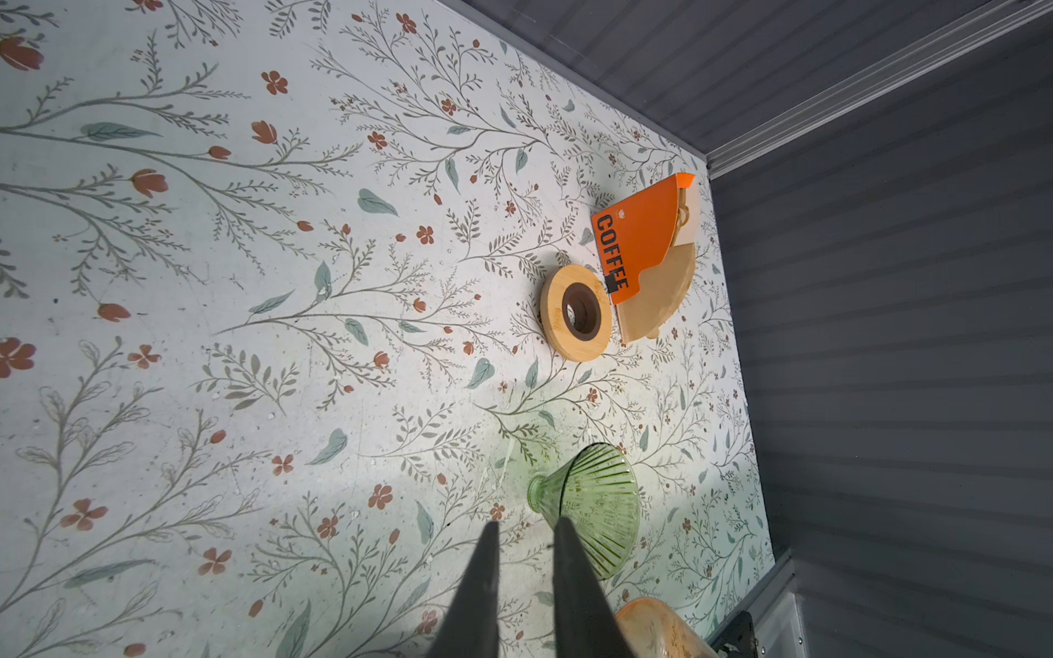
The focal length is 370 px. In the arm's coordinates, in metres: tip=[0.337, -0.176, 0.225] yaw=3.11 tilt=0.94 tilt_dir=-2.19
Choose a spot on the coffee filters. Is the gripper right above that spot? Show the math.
Coffee filters: pixel (664, 291)
Spot straight below the gripper: (336, 478)
Error right in the picture ≈ 0.305 m
Error up in the picture ≈ 0.176 m
Picture right, in the arm's axes = (cos(yaw), sin(yaw)) = (cos(3.11), sin(3.11)) = (-1.000, 0.032)
Picture up, in the arm's axes = (-sin(yaw), cos(yaw)) = (-0.032, -1.000)
Move = error right * picture right + error up * picture up = 0.305 * (-1.000, 0.032) + 0.176 * (-0.032, -1.000) = (-0.311, -0.166) m
Target = tip + move = (0.337, -0.176) + (-0.311, -0.166) = (0.026, -0.342) m
Length of the move = sqrt((-0.311)^2 + (-0.166)^2) = 0.353 m
Lined up (within 0.02 m)? 0.353 >= 0.02, so no
